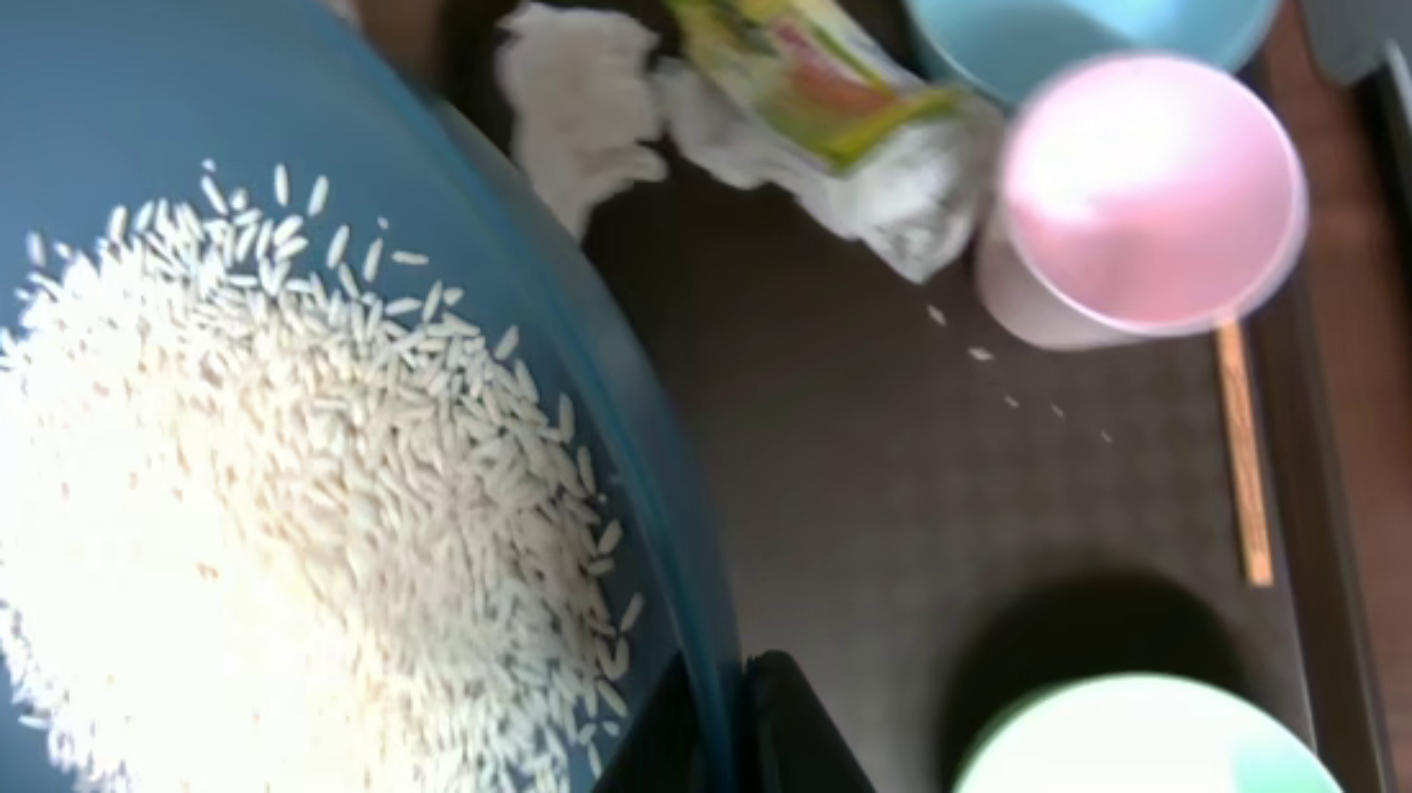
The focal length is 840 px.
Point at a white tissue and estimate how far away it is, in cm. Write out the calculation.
Position in the image: (571, 62)
Opposite edges: (572, 7), (588, 217)
Size in pixels = sqrt((588 - 572)^2 + (217 - 7)^2) = 211 px
True size: about 7.3 cm
Distance = focal length * true size / size in pixels = 840 * 7.3 / 211 = 29.1 cm
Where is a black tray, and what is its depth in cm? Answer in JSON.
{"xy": [987, 547], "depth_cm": 29.2}
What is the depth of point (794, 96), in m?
0.281
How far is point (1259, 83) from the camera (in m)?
0.304
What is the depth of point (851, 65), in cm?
28.4
